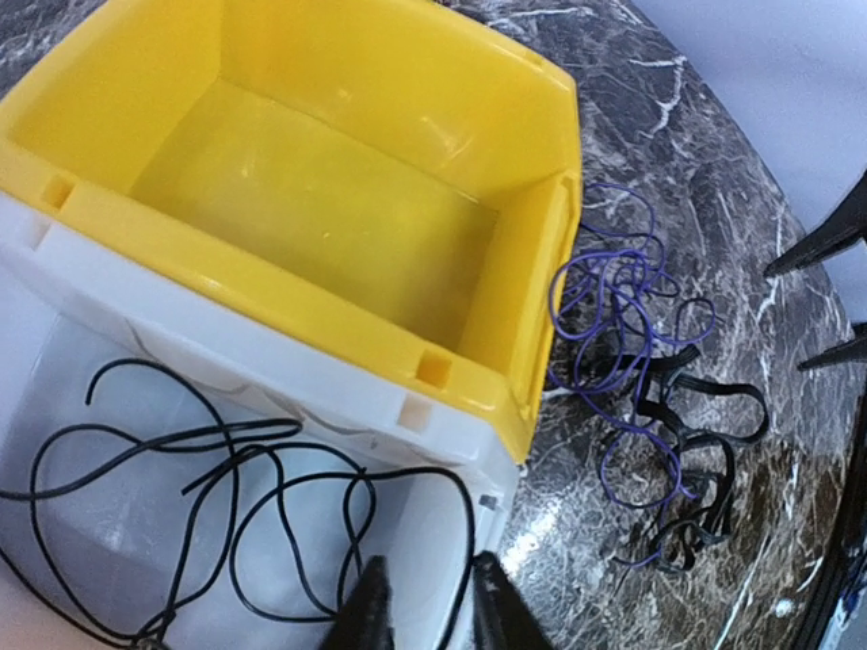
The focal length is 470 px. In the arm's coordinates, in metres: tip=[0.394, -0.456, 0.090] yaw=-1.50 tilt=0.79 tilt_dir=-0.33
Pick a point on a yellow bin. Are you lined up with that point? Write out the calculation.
Yellow bin: pixel (354, 169)
Spot straight below the gripper: (362, 532)
Gap right in the image ~ -0.008 m
Gap up in the image ~ 0.142 m
Image right, in the arm's axes = (cos(yaw), sin(yaw)) = (cos(-1.50), sin(-1.50)) = (0.071, -0.997)
Image up, in the arm's axes = (-sin(yaw), cos(yaw)) = (0.997, 0.071)
Move = gap right * image right + gap up * image up = -0.008 * (0.071, -0.997) + 0.142 * (0.997, 0.071) = (0.141, 0.018) m
Goal = tip + move = (0.394, -0.456) + (0.141, 0.018) = (0.535, -0.438) m
Length of the move = sqrt(0.141**2 + 0.018**2) = 0.142 m
Lined up (within 0.02 m)? 0.142 >= 0.02, so no
